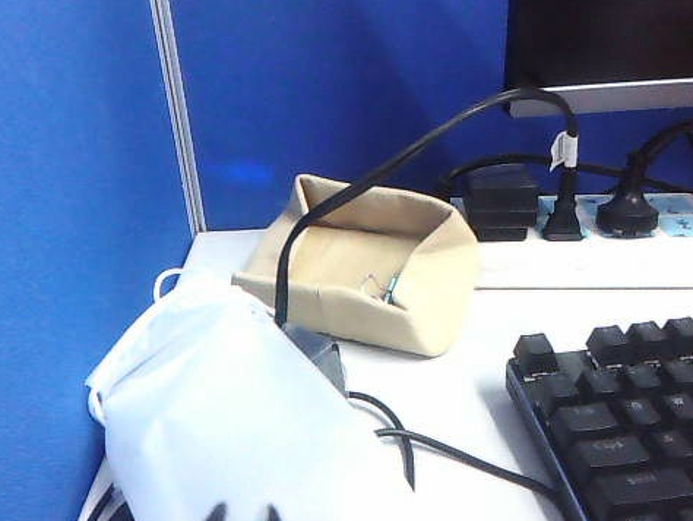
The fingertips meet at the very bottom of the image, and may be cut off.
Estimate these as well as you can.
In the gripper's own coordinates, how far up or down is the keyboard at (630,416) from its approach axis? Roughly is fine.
13 cm down
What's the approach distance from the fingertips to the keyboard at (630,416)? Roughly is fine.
about 16 cm
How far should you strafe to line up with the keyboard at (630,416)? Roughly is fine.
15 cm to the right
